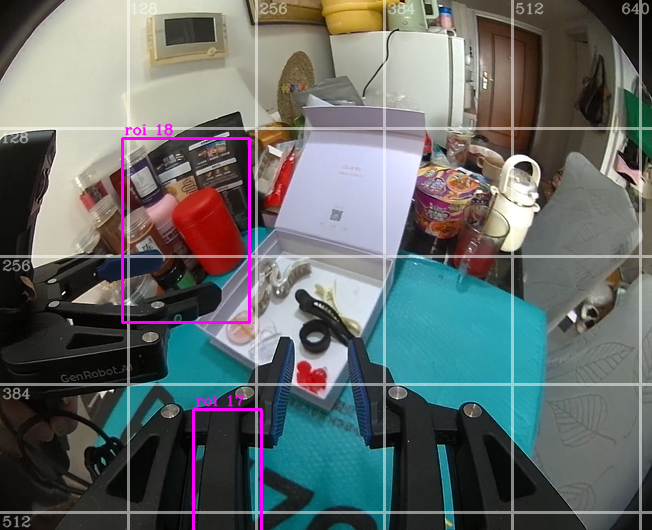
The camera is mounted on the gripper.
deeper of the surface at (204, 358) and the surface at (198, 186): the surface at (198, 186)
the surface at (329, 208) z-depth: 41 centimetres
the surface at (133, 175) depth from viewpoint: 34 centimetres
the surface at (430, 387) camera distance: 29 centimetres
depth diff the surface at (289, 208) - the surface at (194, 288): 31 centimetres
